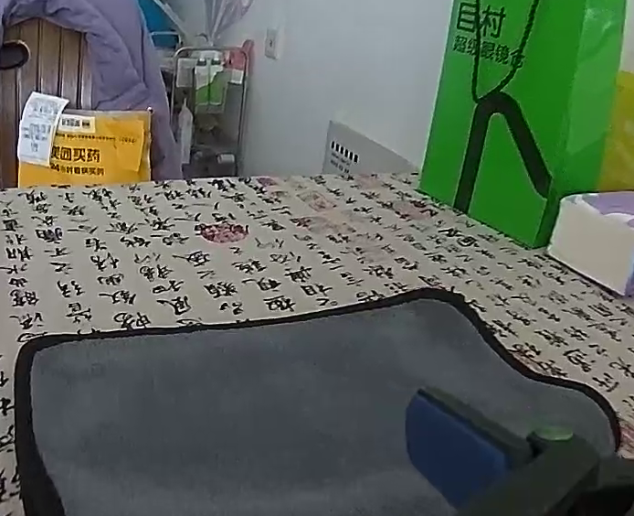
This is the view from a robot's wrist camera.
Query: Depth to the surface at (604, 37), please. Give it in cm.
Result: Somewhere near 58.4 cm.
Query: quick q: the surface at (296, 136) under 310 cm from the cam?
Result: yes
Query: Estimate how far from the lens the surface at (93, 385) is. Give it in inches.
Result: Depth: 13.2 in.
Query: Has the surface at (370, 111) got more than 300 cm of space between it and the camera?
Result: no
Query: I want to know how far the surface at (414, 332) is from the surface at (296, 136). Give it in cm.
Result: My estimate is 147.1 cm.
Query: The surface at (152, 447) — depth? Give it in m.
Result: The camera is 0.299 m from the surface at (152, 447).
